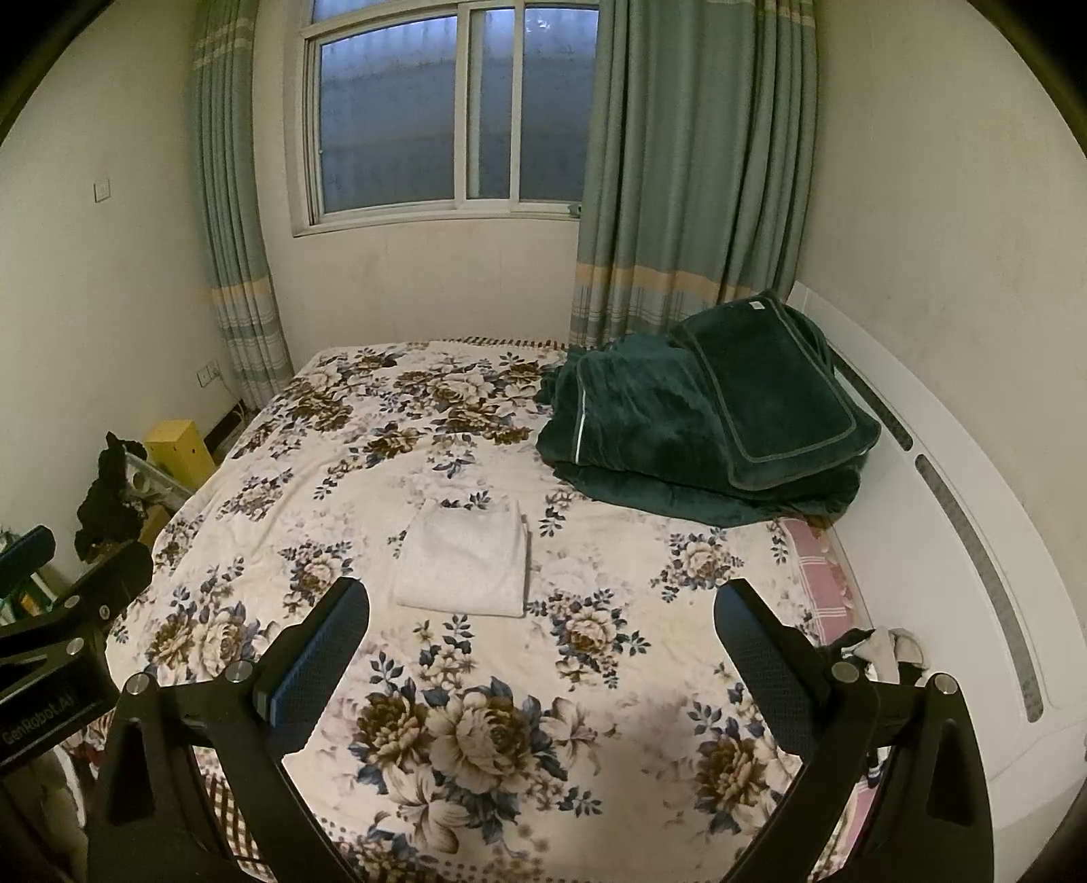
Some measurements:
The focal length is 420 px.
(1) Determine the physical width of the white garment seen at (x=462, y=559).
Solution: ~214mm.
